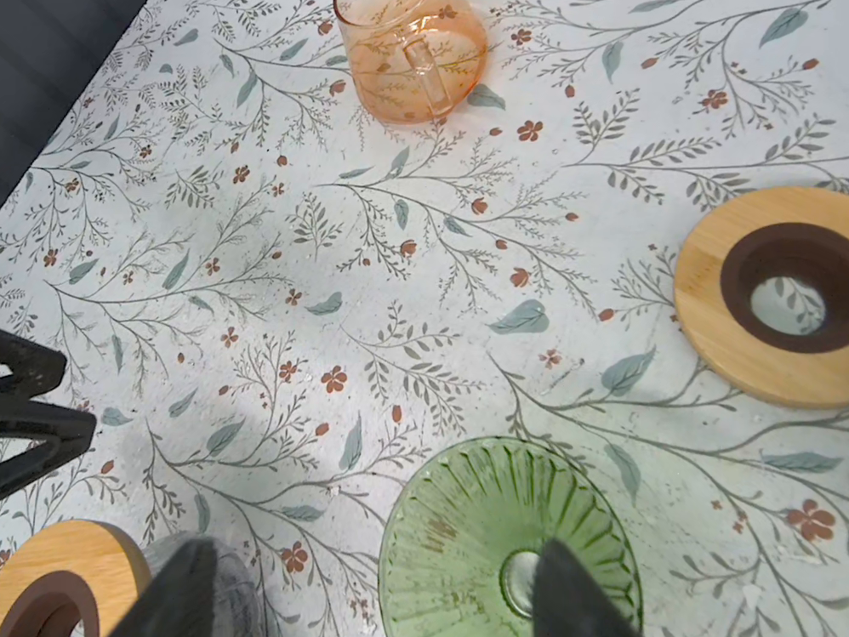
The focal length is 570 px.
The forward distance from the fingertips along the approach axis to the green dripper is 0.099 m.
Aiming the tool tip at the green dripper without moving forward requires 0.046 m to the right and 0.156 m down.
